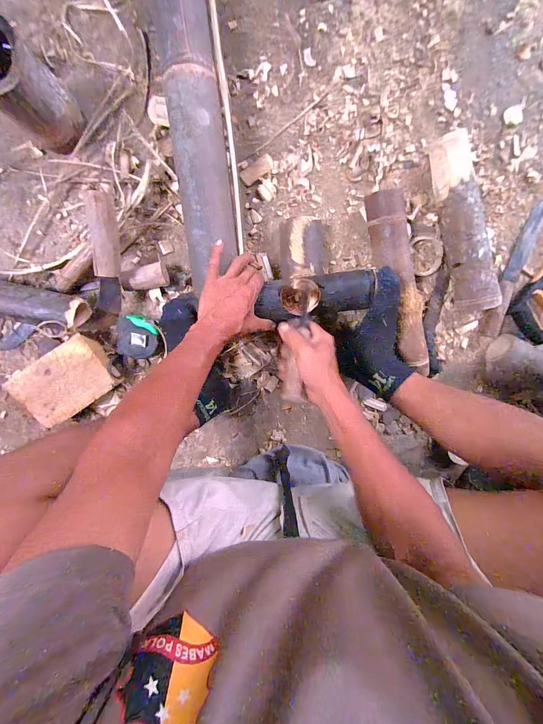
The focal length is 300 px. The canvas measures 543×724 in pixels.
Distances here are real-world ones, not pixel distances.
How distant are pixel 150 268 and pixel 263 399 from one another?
1.093ft

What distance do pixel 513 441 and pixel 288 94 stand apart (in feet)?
2.279

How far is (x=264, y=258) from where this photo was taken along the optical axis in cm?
58.6

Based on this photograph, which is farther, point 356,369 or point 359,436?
point 356,369

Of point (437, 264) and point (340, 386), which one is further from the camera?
point (437, 264)

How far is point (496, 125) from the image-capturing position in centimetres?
59.5

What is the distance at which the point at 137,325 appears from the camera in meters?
0.542

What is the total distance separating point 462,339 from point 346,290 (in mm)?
321

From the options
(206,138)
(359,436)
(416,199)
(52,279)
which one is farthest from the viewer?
(416,199)

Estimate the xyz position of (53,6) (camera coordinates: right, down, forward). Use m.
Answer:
(-0.356, -0.579, 0.488)

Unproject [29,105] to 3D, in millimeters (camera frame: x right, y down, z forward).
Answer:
(-347, -369, 429)

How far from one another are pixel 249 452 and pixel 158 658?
1.557 feet

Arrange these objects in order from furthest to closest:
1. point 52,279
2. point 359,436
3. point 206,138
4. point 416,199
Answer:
1. point 416,199
2. point 52,279
3. point 206,138
4. point 359,436

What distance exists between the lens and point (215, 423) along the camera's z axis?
642 mm

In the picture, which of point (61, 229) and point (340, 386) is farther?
point (61, 229)

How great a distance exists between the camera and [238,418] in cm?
64.2

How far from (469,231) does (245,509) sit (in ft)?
2.012

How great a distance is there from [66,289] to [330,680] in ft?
2.018

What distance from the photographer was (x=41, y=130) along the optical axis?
0.451m

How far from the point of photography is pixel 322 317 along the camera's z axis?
54.1cm

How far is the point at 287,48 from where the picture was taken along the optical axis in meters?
0.537

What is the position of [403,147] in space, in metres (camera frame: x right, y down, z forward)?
(0.257, -0.417, 0.588)

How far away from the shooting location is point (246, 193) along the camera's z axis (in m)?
0.564
